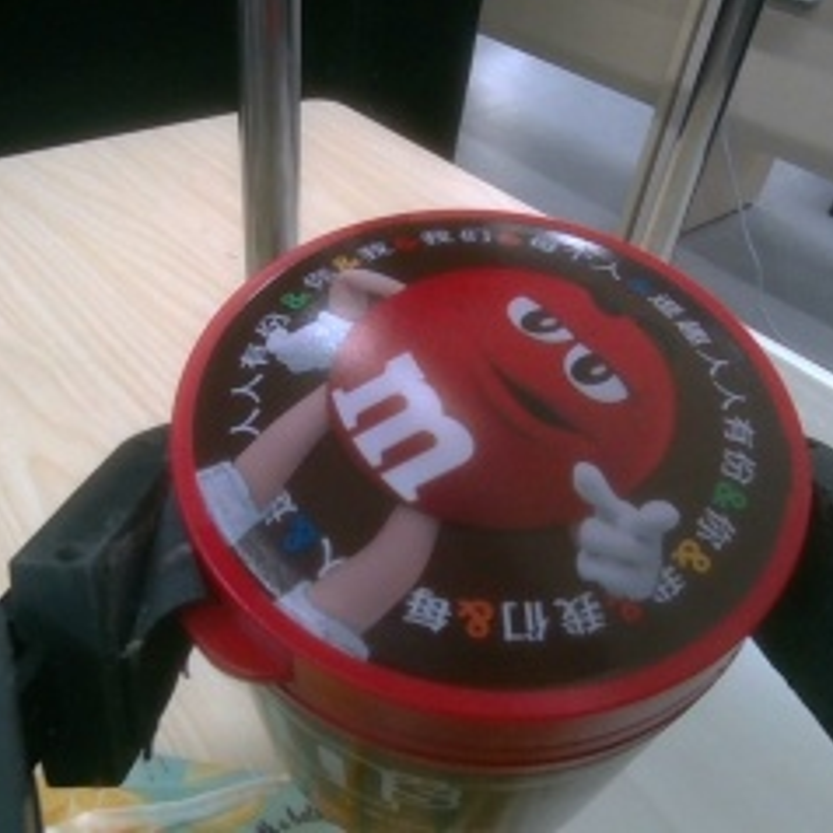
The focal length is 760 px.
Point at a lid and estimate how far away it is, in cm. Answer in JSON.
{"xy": [491, 456], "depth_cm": 7.5}
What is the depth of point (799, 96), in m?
1.278
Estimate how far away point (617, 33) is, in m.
1.441
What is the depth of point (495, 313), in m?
0.087
